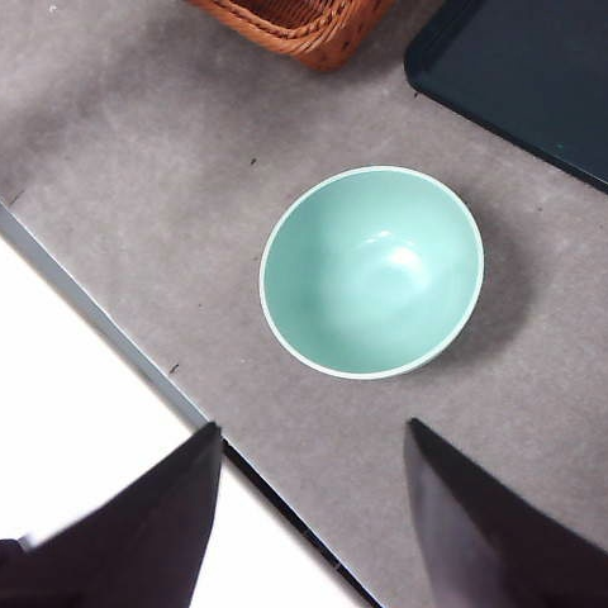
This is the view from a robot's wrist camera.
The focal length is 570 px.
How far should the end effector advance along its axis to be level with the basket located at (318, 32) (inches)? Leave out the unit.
11.2

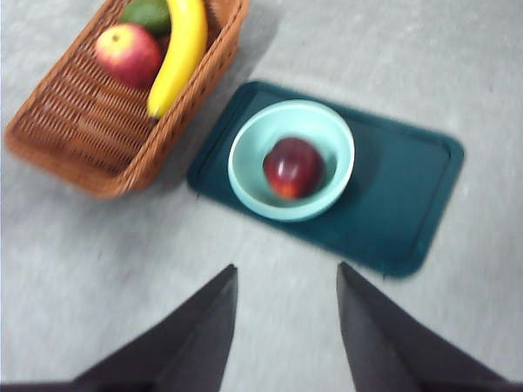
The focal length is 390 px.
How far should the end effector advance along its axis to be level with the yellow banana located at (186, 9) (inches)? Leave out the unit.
14.7

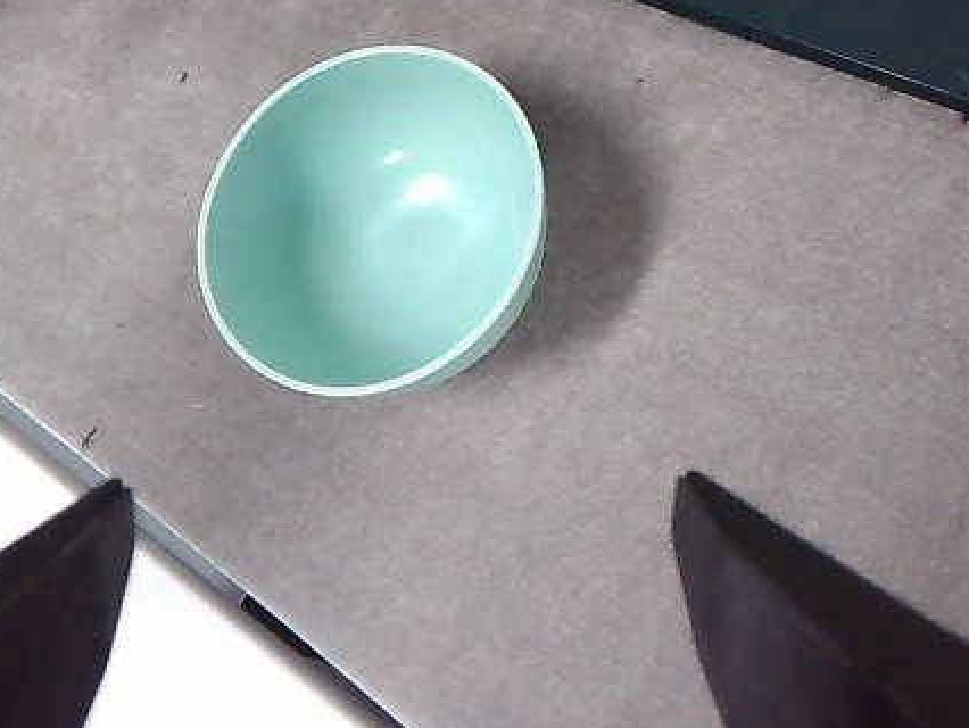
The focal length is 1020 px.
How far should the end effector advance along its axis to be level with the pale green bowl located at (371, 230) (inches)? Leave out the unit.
10.3

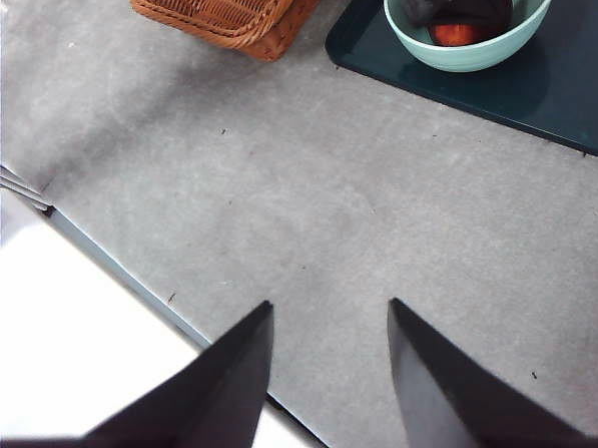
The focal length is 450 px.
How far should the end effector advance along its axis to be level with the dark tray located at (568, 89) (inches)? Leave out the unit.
9.0

